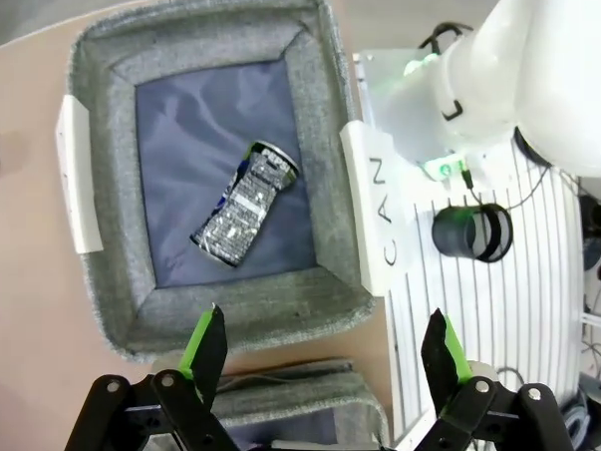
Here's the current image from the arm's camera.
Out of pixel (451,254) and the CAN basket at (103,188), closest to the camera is the CAN basket at (103,188).
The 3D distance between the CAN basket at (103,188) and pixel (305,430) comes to twenty-nine centimetres.
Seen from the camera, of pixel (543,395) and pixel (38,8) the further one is pixel (38,8).
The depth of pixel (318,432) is thirty-one centimetres.
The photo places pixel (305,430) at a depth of thirty centimetres.
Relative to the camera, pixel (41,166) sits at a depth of thirty centimetres.
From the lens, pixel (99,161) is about twenty-seven centimetres away.
